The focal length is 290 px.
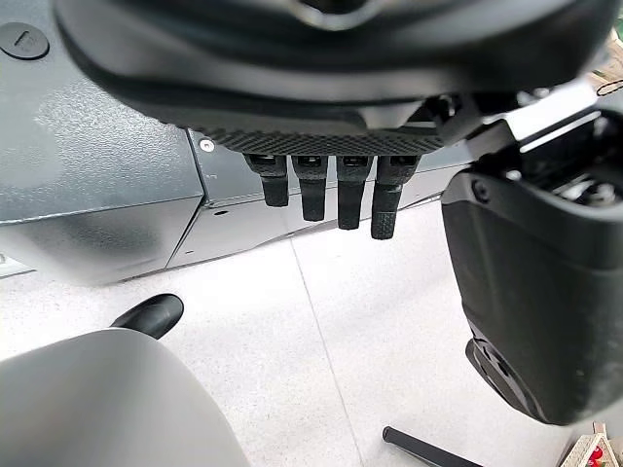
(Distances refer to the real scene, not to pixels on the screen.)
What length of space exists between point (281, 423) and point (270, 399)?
0.056 metres

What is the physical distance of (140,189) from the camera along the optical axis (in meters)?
0.193

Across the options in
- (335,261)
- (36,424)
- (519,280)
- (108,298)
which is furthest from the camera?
(335,261)

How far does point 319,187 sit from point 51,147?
16.1cm

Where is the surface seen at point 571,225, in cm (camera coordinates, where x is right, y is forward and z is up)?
(4.0, 4.8, 0.3)

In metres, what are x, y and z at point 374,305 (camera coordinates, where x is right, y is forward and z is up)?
(0.133, 0.792, -0.167)

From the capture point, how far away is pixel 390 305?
82.2 cm

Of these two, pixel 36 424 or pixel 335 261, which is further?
pixel 335 261

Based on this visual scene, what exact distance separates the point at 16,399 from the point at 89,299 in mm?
447

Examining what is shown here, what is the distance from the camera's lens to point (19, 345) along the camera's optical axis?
0.441 meters

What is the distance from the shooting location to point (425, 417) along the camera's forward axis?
31.62 inches

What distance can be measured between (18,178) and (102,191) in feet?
0.127

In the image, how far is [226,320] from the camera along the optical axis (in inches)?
23.18

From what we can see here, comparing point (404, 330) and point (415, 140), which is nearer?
point (415, 140)

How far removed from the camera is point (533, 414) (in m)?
0.078

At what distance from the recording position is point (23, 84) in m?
0.169

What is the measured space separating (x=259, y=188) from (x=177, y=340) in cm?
43.2

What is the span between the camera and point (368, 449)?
69.2 cm

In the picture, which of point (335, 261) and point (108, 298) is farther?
point (335, 261)

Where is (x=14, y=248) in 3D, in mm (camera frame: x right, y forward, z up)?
(-226, 212, -4)

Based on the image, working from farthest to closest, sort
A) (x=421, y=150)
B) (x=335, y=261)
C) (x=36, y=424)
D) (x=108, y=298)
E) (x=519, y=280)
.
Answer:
(x=335, y=261)
(x=108, y=298)
(x=36, y=424)
(x=421, y=150)
(x=519, y=280)

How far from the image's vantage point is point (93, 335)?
0.663 feet

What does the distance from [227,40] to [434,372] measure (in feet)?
3.188
